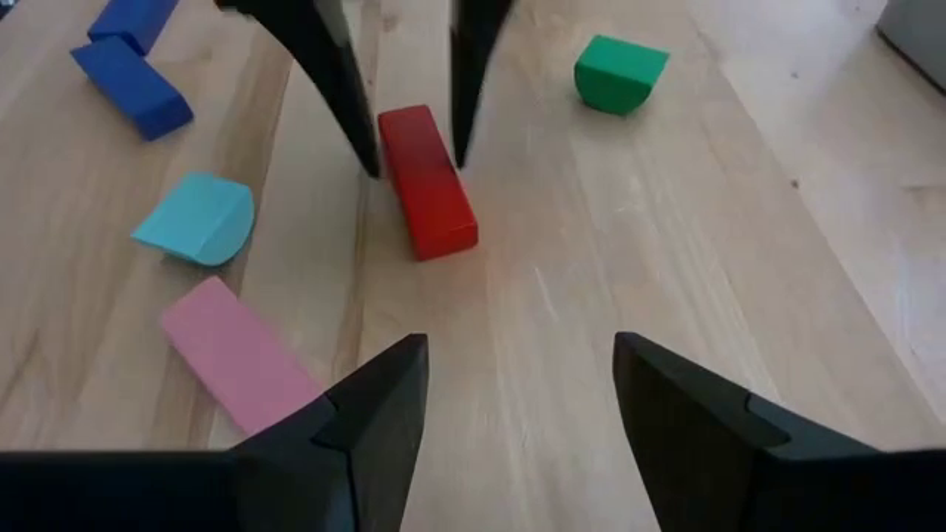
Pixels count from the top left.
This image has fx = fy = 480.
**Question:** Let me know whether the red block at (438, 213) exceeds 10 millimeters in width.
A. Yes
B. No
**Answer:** A.

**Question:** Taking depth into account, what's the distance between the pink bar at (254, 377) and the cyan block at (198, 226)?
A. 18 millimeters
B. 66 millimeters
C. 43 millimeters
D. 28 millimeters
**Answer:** B.

